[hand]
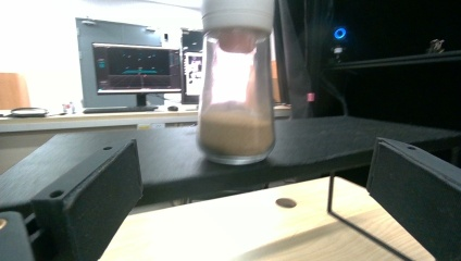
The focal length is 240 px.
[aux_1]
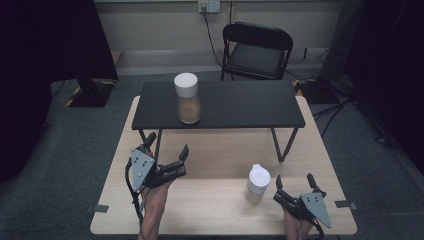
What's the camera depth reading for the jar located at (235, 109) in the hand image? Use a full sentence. Relative to the camera, the jar located at (235, 109) in the hand image sits at a depth of 0.19 m.
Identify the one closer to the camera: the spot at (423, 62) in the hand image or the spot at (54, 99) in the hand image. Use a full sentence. In the depth comparison of the spot at (423, 62) in the hand image and the spot at (54, 99) in the hand image, the closer one is the spot at (423, 62) in the hand image.
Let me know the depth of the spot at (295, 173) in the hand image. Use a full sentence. The camera is separated from the spot at (295, 173) in the hand image by 0.19 m.
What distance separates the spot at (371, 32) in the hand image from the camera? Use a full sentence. Seen from the camera, the spot at (371, 32) in the hand image lies at a depth of 1.30 m.
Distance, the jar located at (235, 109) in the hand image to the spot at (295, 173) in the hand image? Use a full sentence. The jar located at (235, 109) in the hand image and the spot at (295, 173) in the hand image sit about 0.07 m from each other.
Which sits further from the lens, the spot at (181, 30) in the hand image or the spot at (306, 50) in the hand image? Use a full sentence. Between the spot at (306, 50) in the hand image and the spot at (181, 30) in the hand image, the one lying at greater depth is the spot at (181, 30) in the hand image.
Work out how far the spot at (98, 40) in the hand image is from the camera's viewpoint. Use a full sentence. The estimated depth of the spot at (98, 40) in the hand image from the camera is 3.04 m.
